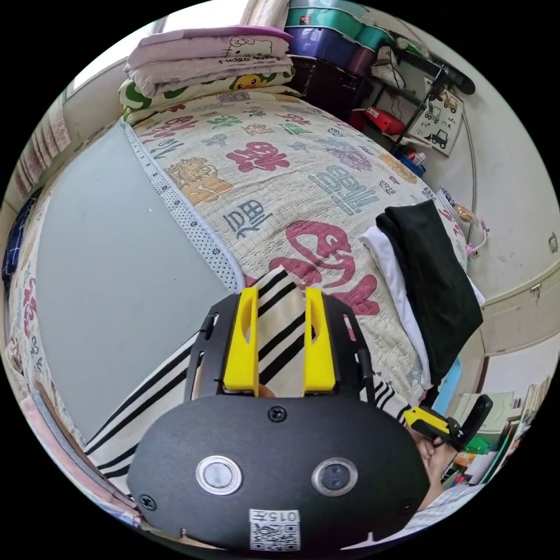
Please tell me the depth of point (249, 189) as seen from the camera. Use mm. Just the number.
300
At what distance from the camera does point (224, 151) appear? Use mm. Just the number.
323
Find the depth of point (341, 380). Use mm. Just the number.
62
Depth to point (331, 184), please. Use mm. Just the number.
353
